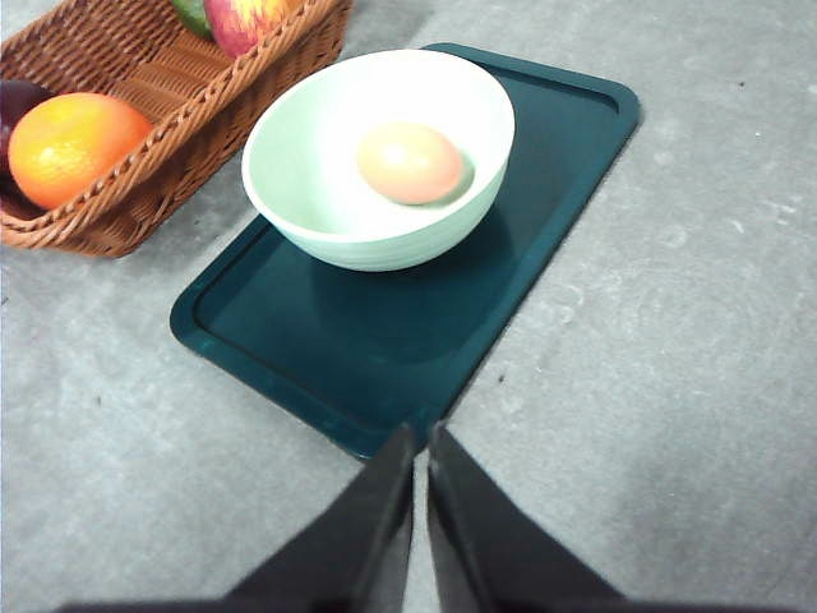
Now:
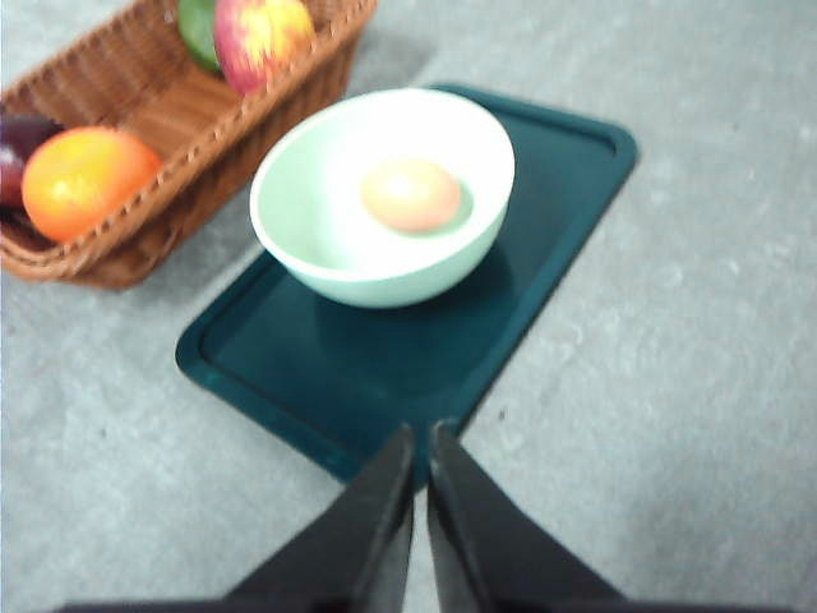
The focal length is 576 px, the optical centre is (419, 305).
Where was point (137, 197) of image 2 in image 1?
[125, 161]
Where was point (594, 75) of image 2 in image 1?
[595, 33]
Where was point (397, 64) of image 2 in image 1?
[393, 24]
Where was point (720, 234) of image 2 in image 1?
[724, 193]
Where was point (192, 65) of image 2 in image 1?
[181, 28]
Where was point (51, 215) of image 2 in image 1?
[39, 181]
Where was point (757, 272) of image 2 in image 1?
[762, 231]
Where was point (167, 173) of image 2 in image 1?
[157, 136]
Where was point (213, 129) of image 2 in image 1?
[203, 91]
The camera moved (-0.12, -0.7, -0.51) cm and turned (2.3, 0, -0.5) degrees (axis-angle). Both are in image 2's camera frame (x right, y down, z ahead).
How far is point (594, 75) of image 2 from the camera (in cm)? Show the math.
Match in image 1: (595, 33)
Lens distortion: small
Without the rotation = (595, 33) rotated by (-2.3, 0, 0.5) degrees = (594, 62)
Parallax in y = 62 - 75 = -13 px
Pixels from centre = 62 - 305 = -243 px
Depth = (focal length × move down - pixels from centre × move ahead) / parallax = (576 × (-0.7) - (-243) × (-0.51)) / (-13) = (-403.2 - 123.93) / (-13) = -527.13 / (-13) = 40.5 cm
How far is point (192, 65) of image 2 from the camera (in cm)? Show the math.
Match in image 1: (181, 28)
Lens distortion: small
Without the rotation = (181, 28) rotated by (-2.3, 0, 0.5) degrees = (188, 54)
Parallax in y = 54 - 65 = -11 px
Pixels from centre = 54 - 305 = -251 px
Depth = (focal length × move down - pixels from centre × move ahead) / parallax = (576 × (-0.7) - (-251) × (-0.51)) / (-11) = (-403.2 - 128.01) / (-11) = -531.21 / (-11) = 48.3 cm
